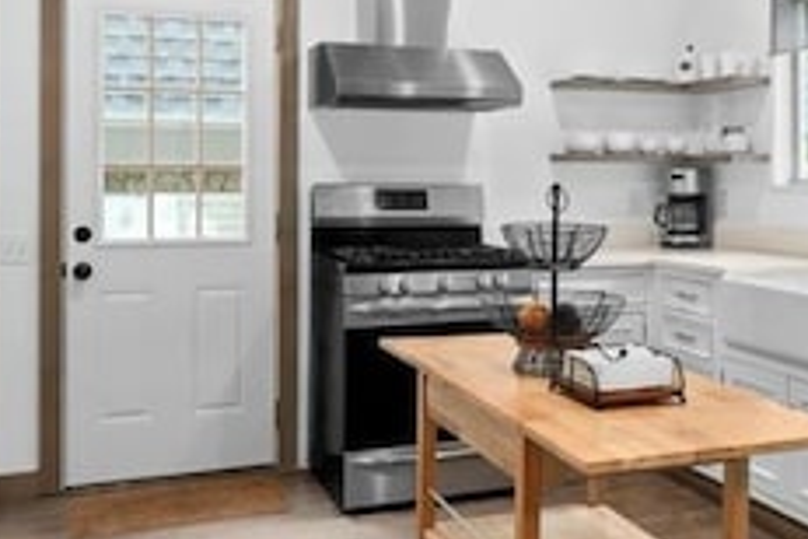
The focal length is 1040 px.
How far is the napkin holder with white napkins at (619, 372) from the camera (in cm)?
194.5
